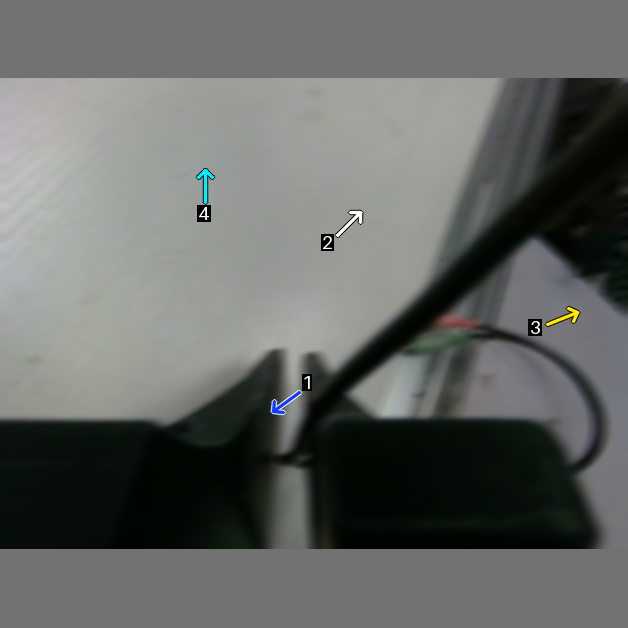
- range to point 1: 12.6 centimeters
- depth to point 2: 20.7 centimeters
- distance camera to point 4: 17.9 centimeters
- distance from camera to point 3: 25.6 centimeters
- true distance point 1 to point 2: 12.5 centimeters
